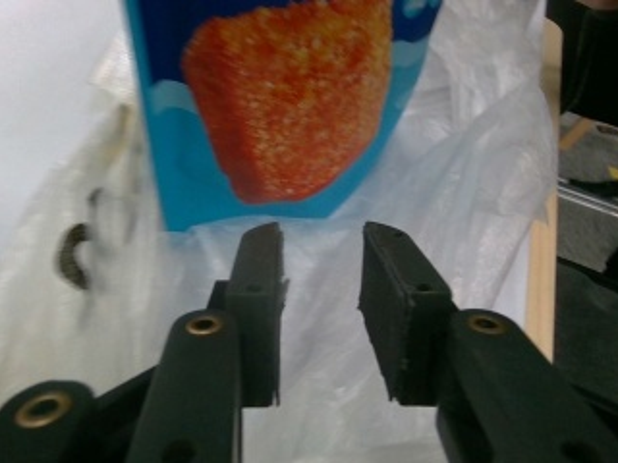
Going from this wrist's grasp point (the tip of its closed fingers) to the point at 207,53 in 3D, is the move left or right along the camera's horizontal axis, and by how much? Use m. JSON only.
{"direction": "left", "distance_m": 0.030}

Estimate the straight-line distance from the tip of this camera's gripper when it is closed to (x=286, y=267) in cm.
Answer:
7.3

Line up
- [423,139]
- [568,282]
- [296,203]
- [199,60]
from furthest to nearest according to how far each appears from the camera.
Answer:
[568,282] → [423,139] → [296,203] → [199,60]

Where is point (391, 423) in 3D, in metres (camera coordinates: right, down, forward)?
(0.030, 0.072, 0.158)

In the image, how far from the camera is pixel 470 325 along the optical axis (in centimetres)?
7.2

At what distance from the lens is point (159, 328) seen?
16.0 cm

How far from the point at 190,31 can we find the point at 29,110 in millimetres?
160

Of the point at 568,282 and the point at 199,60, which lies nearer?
the point at 199,60

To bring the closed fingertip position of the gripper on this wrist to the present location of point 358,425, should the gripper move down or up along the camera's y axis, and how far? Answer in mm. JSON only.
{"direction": "down", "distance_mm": 64}

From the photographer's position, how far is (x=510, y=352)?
65 millimetres

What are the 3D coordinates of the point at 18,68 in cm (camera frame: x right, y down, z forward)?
(-17.0, -9.6, 23.3)

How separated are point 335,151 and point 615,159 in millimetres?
1541

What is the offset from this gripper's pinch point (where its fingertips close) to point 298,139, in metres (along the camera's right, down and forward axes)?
(-0.006, -0.040, 0.037)

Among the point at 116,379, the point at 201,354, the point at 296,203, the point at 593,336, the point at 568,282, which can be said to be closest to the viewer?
the point at 201,354

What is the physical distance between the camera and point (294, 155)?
156 millimetres

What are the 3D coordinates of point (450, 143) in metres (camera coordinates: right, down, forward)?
(0.084, -0.053, 0.256)

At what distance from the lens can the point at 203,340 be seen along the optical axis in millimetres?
66

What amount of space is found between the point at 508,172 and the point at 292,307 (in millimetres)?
162

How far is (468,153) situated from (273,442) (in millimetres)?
195

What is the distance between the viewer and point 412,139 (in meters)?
0.25

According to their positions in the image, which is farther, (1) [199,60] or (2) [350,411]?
(2) [350,411]

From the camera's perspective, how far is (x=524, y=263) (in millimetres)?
217

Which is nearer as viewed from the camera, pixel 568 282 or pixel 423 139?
pixel 423 139

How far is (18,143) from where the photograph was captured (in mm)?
201

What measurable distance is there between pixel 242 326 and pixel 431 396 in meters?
0.04

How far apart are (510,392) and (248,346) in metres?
0.04

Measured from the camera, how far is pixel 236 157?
0.15 m
